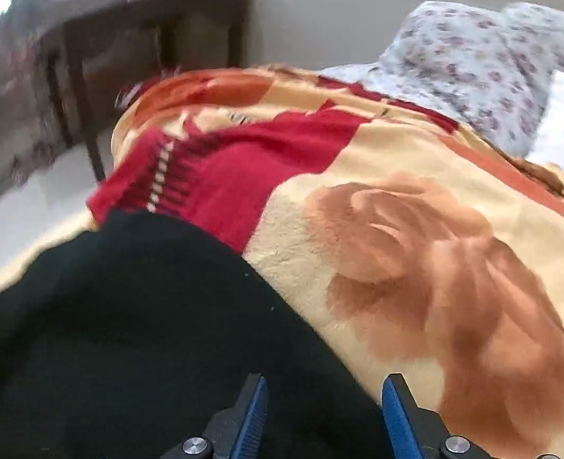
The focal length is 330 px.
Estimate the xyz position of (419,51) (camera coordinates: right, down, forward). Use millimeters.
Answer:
(305, -448, 650)

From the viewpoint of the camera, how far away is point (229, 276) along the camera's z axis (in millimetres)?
170

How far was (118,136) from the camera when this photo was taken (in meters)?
0.460

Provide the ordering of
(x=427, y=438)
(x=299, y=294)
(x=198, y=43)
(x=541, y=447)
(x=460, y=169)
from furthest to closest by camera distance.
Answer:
(x=198, y=43) > (x=460, y=169) > (x=299, y=294) > (x=541, y=447) > (x=427, y=438)

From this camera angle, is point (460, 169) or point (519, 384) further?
point (460, 169)

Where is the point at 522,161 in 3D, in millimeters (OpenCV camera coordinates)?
(362, -129, 400)

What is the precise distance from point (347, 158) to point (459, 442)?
22.5 cm

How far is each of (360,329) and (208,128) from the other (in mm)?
316

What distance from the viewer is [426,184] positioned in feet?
0.785

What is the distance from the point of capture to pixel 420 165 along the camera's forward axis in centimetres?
25.1

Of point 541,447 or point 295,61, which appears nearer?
point 541,447

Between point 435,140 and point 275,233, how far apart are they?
7.22 inches

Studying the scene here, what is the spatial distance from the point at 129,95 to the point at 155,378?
1.547 m

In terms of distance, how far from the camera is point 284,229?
0.608 feet

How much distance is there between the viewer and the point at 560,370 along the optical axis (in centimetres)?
9.6

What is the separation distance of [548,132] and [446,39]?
32.8 cm

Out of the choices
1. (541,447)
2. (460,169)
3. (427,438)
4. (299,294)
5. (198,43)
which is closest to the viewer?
(427,438)

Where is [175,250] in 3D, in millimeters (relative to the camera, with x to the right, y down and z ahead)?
(-63, 10, 184)

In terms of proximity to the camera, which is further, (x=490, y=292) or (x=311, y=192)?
(x=311, y=192)

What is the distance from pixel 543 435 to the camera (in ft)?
0.288

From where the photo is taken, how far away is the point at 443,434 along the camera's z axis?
6.6 centimetres

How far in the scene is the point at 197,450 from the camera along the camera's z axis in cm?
6.6

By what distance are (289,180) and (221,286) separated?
0.078 metres
